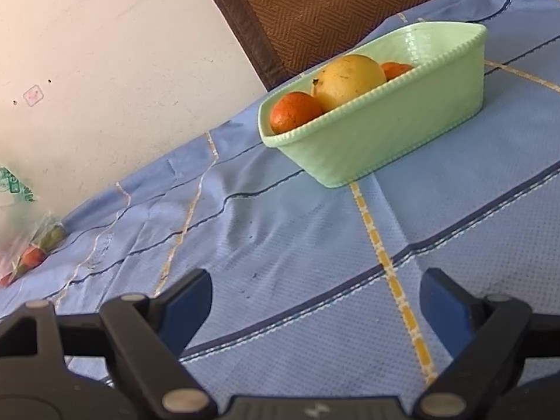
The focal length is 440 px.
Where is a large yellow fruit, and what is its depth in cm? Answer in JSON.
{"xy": [347, 76], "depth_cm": 31.9}
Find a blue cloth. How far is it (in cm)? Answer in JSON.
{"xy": [545, 200], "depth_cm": 18.6}
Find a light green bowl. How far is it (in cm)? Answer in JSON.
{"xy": [409, 110], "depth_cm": 27.1}
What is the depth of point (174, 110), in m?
0.596
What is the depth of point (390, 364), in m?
0.158
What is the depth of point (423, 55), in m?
0.393
